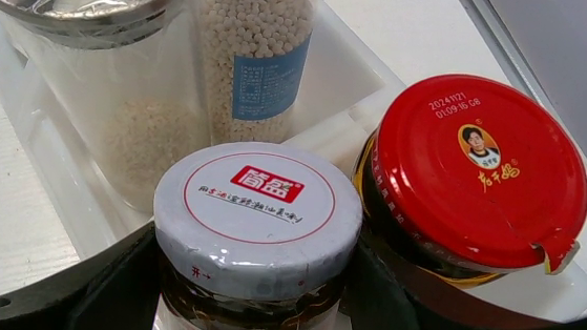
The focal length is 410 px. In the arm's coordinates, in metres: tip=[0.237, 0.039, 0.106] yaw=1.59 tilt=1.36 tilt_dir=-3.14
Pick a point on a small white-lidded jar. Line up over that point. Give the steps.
Small white-lidded jar: pixel (256, 206)
Where the gripper would land: (254, 232)
Offset right in the image: about -0.001 m
Offset up in the image: about -0.005 m (as if seen from straight overhead; perspective puts the point's pixel above the landing spot)
Image right, in the arm's axes = (cos(yaw), sin(yaw)) = (cos(1.59), sin(1.59)) = (-0.019, 1.000)
Image up, in the arm's axes = (-sin(yaw), cos(yaw)) = (-1.000, -0.019)
Move = offset right * image right + offset up * image up = -0.001 * (-0.019, 1.000) + (-0.005) * (-1.000, -0.019) = (0.005, -0.001) m
Goal = tip + move = (0.237, 0.039) + (0.005, -0.001) = (0.242, 0.038) m
Distance to move = sqrt(0.005^2 + (-0.001)^2) = 0.005 m
Lined up to begin with (within 0.02 m)? 0.005 < 0.02, so yes
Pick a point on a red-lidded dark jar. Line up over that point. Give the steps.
Red-lidded dark jar: pixel (477, 170)
Where the gripper would land: (254, 232)
Offset right in the image: about 0.063 m
Offset up in the image: about 0.006 m
Image right, in the arm's axes = (cos(yaw), sin(yaw)) = (cos(1.59), sin(1.59)) = (-0.019, 1.000)
Image up, in the arm's axes = (-sin(yaw), cos(yaw)) = (-1.000, -0.019)
Move = offset right * image right + offset up * image up = 0.063 * (-0.019, 1.000) + 0.006 * (-1.000, -0.019) = (-0.007, 0.063) m
Goal = tip + move = (0.237, 0.039) + (-0.007, 0.063) = (0.230, 0.102) m
Distance to move = sqrt((-0.007)^2 + 0.063^2) = 0.063 m
Lined up to begin with (within 0.02 m)? 0.063 >= 0.02, so no
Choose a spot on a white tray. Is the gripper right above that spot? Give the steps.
White tray: pixel (348, 57)
Where the gripper would land: (254, 232)
Offset right in the image: about 0.069 m
Offset up in the image: about 0.180 m
Image right, in the arm's axes = (cos(yaw), sin(yaw)) = (cos(1.59), sin(1.59)) = (-0.019, 1.000)
Image up, in the arm's axes = (-sin(yaw), cos(yaw)) = (-1.000, -0.019)
Move = offset right * image right + offset up * image up = 0.069 * (-0.019, 1.000) + 0.180 * (-1.000, -0.019) = (-0.181, 0.066) m
Goal = tip + move = (0.237, 0.039) + (-0.181, 0.066) = (0.056, 0.105) m
Distance to move = sqrt((-0.181)^2 + 0.066^2) = 0.193 m
Lined up (within 0.02 m)? 0.193 >= 0.02, so no
